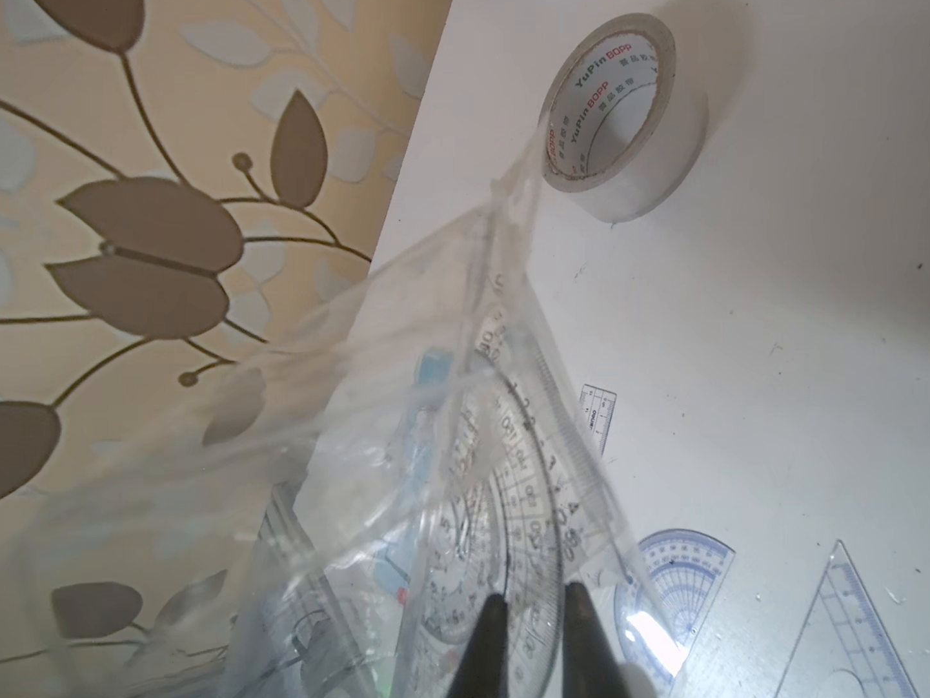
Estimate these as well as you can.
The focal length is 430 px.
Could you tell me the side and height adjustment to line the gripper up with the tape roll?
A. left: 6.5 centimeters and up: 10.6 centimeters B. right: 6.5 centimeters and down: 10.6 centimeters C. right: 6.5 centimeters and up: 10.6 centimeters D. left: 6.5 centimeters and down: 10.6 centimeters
C. right: 6.5 centimeters and up: 10.6 centimeters
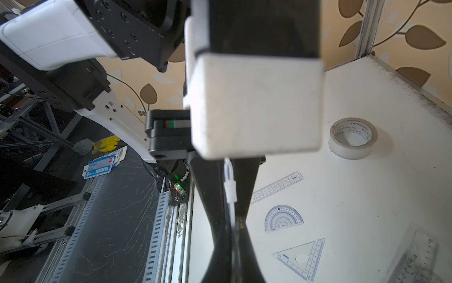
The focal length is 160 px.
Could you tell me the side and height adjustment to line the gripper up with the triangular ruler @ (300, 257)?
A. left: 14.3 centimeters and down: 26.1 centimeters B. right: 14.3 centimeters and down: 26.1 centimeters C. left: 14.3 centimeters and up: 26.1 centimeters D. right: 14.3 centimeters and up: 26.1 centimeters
B. right: 14.3 centimeters and down: 26.1 centimeters
